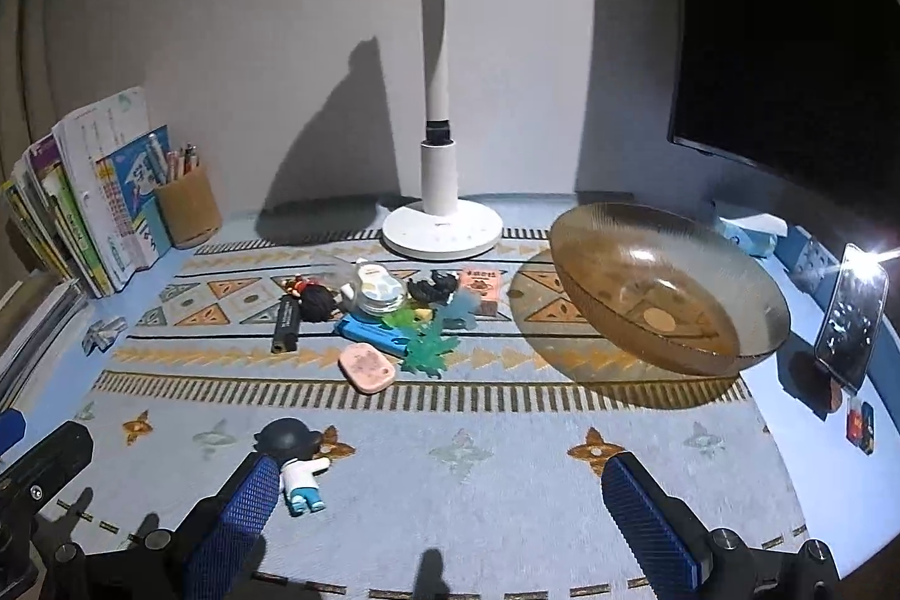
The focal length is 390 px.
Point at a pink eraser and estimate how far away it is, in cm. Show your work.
Pixel: (368, 371)
Edge pixels: (351, 383), (380, 353)
Span in the image = sqrt((380 - 351)^2 + (383 - 353)^2) = 42 px
True span ≈ 3.6 cm
Distance from the camera = focal length * true span / span in the image = 390 * 3.6 / 42 = 33.4 cm
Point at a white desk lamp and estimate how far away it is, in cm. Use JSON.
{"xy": [449, 227], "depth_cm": 47.8}
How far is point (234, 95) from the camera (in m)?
0.44
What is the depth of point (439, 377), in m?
0.32
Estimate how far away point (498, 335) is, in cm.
35.5
